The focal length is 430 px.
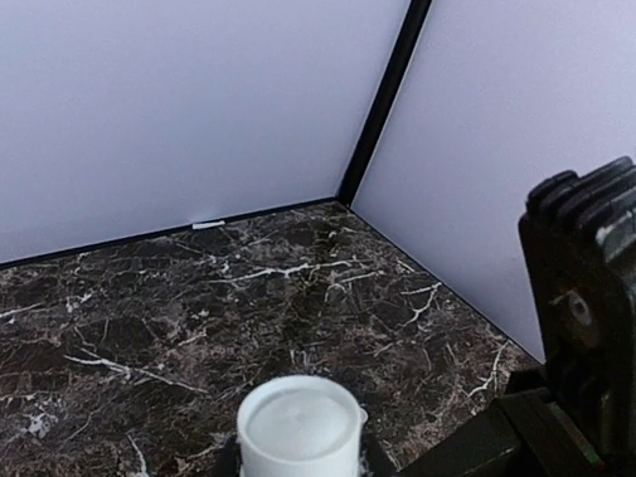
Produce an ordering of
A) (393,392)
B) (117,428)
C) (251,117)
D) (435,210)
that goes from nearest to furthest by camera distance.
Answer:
1. (117,428)
2. (393,392)
3. (251,117)
4. (435,210)

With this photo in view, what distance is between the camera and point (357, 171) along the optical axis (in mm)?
984

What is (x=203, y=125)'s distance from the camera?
63.3 centimetres

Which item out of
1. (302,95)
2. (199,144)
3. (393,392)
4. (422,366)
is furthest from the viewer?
(302,95)

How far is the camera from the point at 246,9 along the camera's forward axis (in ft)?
1.83

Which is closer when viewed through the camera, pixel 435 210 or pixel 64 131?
pixel 64 131

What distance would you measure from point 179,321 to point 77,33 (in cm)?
38.1

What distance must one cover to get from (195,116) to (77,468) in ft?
1.64

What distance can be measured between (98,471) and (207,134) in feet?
1.64

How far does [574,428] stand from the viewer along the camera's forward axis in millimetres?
110

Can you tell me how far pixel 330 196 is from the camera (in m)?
1.00

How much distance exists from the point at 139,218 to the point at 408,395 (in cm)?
48.3

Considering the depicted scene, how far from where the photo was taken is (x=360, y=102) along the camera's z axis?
2.858 ft

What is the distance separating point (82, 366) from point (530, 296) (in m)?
0.75

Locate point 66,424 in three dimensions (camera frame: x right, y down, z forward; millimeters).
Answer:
(-249, 190, 355)

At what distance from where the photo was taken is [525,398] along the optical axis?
0.13 metres

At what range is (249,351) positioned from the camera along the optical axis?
1.735 ft

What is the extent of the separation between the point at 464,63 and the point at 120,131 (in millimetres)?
634

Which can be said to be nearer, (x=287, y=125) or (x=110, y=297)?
(x=110, y=297)

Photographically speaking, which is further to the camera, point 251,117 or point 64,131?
point 251,117

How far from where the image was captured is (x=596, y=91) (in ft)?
1.98

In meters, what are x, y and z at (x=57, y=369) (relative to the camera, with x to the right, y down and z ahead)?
(-0.284, 0.147, 0.401)

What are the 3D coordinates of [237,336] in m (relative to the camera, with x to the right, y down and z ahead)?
(-0.103, 0.127, 0.543)
